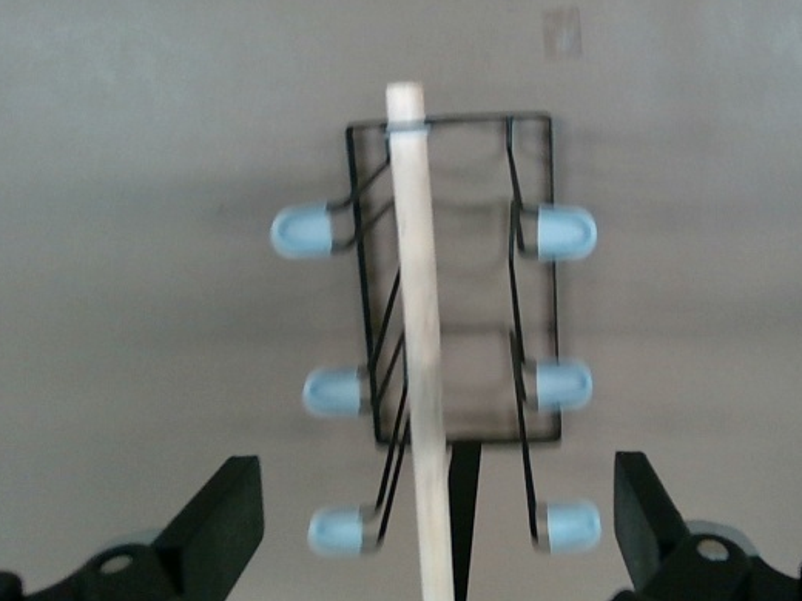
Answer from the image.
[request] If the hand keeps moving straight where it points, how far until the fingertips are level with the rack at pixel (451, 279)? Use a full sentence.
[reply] Measured along the approach axis, the fingertips are short of the rack at pixel (451, 279) by 0.240 metres.
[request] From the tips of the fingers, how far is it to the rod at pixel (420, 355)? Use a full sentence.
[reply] From the fingertips, the distance to the rod at pixel (420, 355) comes to 0.063 metres.
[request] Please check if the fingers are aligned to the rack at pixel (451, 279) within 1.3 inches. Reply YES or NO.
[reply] YES
